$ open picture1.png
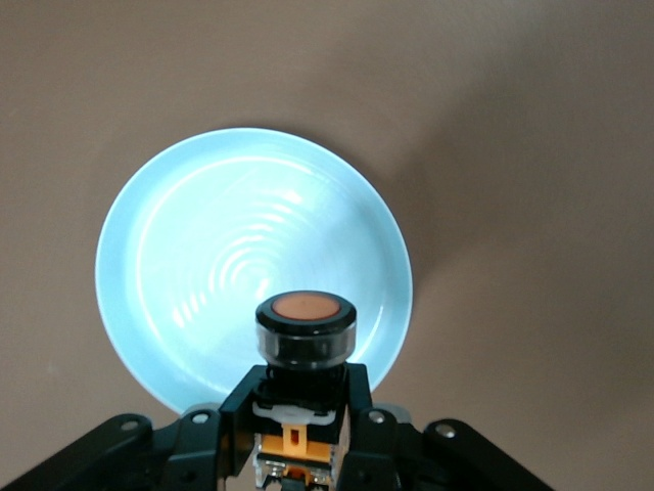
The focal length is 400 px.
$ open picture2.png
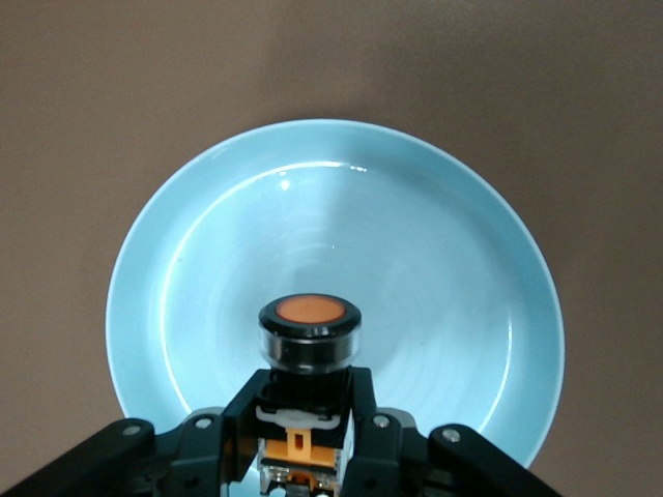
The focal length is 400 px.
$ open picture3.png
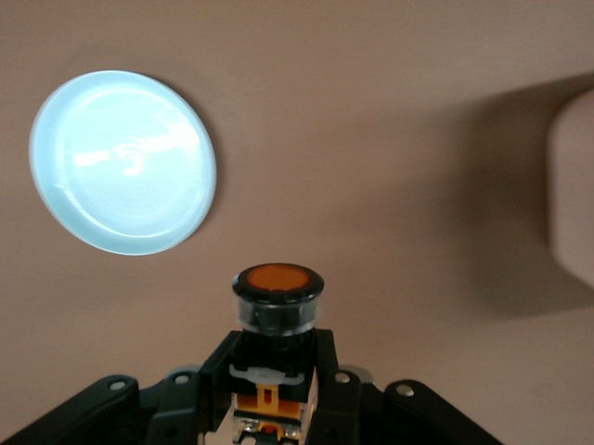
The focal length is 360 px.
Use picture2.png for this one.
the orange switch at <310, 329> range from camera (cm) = 11.9
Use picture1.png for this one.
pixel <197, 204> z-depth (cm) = 23.3
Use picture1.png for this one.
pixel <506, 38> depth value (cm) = 21.2
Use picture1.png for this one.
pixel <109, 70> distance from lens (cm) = 22.6
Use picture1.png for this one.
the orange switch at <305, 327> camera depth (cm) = 11.8
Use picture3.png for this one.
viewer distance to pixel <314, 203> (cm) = 38.5
